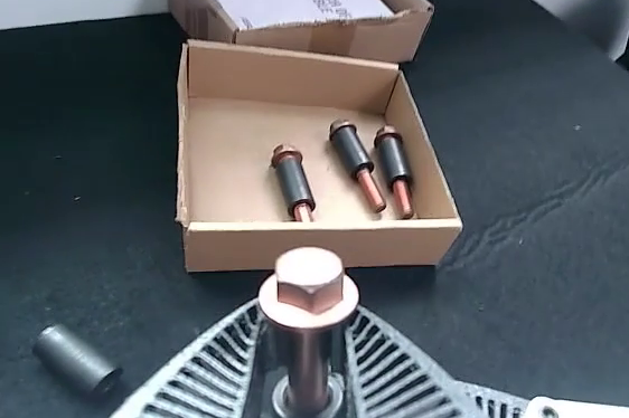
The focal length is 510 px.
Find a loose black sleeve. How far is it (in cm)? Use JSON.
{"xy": [76, 362], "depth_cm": 21.9}
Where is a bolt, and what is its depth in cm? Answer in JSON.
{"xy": [308, 285], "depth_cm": 11.0}
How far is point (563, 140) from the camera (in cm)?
48.5
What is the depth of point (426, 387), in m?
0.092
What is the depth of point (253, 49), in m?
0.336
